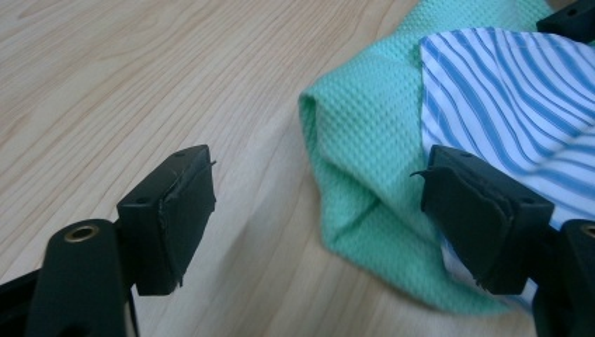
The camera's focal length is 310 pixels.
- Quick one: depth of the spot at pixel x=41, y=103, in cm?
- ~14.7 cm
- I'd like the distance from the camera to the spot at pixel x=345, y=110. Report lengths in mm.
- ~95 mm
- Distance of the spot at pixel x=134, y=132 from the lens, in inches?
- ~5.5 in
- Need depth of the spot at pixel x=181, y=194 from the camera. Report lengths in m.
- ~0.081 m
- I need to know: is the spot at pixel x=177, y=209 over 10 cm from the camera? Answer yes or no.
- no
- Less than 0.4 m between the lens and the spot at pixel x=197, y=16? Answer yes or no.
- yes
